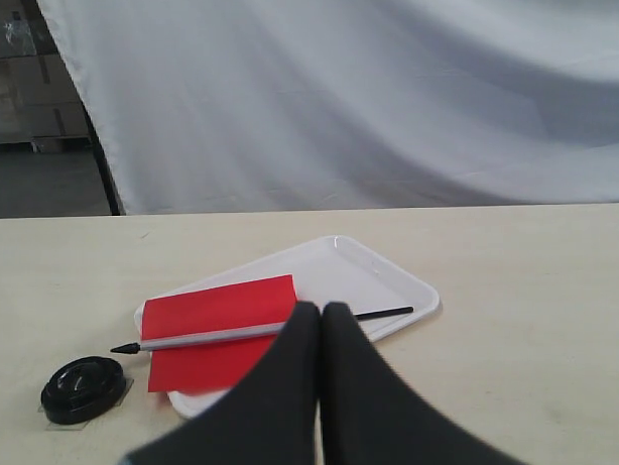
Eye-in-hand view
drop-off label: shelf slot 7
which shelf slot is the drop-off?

the drop-off is shelf slot 7.

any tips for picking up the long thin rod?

grip it gently near the middle of the bare section and lift slowly so the attached piece doesn't snag.

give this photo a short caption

tabletop scene under a gripper

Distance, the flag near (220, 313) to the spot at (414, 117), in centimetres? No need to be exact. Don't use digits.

eighty-one centimetres

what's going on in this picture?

a dark gripper is over a pale tabletop where a red piece on a thin rod lies across a white tray, with a round black object nearby and a pale curtain behind.

